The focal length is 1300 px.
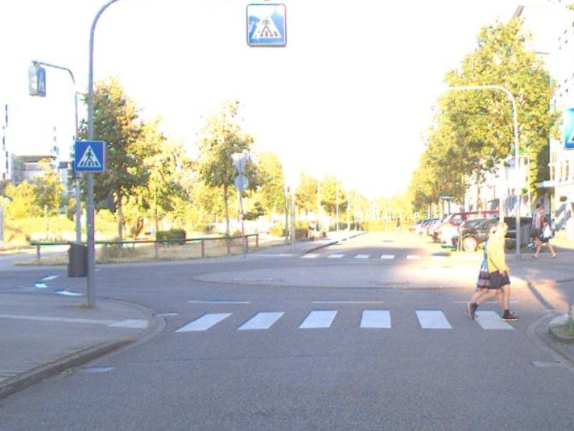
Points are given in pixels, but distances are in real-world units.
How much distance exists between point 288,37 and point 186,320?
612cm

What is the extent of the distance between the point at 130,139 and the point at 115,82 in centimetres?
217

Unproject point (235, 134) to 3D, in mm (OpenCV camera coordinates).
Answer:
(-2250, -3389, 58045)

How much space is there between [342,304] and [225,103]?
32756 mm

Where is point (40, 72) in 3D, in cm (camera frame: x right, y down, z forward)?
(-720, -403, 3936)

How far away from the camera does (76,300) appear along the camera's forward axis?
2938 centimetres

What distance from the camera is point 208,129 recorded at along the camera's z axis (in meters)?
57.9

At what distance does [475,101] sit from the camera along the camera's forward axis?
52054 mm

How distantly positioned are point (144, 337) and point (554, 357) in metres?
6.92

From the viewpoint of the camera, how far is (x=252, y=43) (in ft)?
87.3

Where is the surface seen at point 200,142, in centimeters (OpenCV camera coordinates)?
(-378, -306, 5822)

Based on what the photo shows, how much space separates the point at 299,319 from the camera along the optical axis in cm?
2303

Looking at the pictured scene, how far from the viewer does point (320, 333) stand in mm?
20038

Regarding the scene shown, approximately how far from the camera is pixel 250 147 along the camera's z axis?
5831 cm

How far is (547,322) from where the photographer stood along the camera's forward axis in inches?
849

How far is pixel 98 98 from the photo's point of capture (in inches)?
1941
